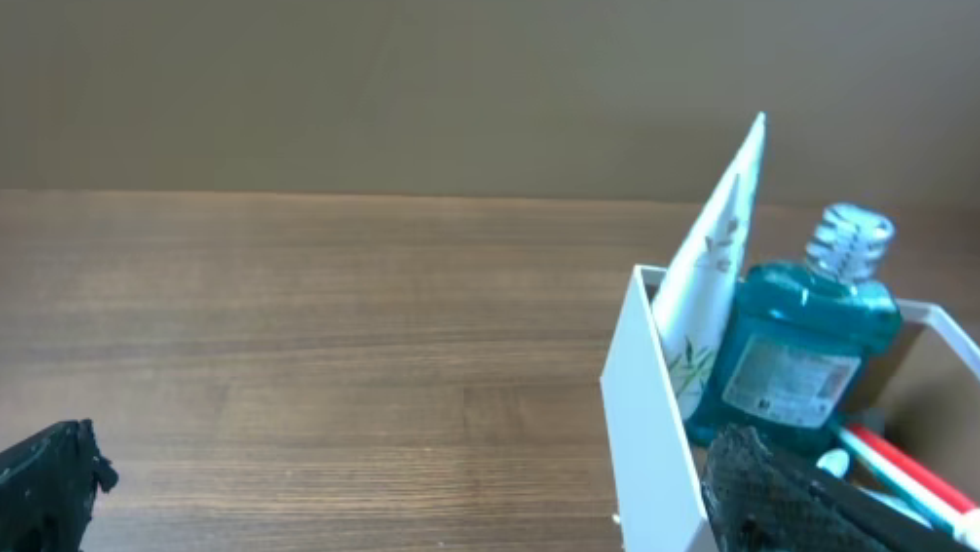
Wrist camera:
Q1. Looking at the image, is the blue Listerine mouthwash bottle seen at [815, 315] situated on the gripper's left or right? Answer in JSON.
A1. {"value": "right"}

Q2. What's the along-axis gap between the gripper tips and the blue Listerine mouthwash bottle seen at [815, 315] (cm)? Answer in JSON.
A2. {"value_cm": 21.5}

